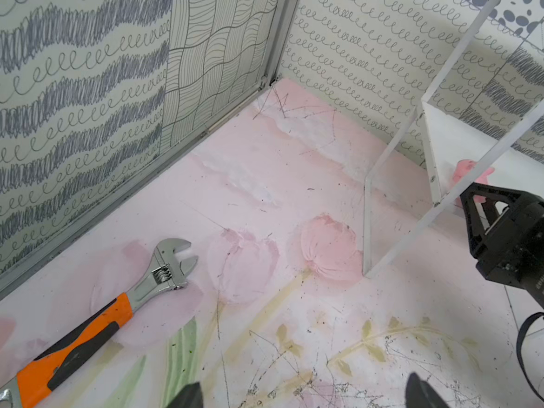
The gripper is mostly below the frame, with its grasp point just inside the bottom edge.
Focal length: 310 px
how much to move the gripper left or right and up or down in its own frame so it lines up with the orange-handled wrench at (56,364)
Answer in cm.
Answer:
You'd move 20.0 cm to the left and 12.0 cm down.
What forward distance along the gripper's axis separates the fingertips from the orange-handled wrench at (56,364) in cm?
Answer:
The orange-handled wrench: 11.5 cm.
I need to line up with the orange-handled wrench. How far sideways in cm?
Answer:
Something like 20.0 cm to the left.
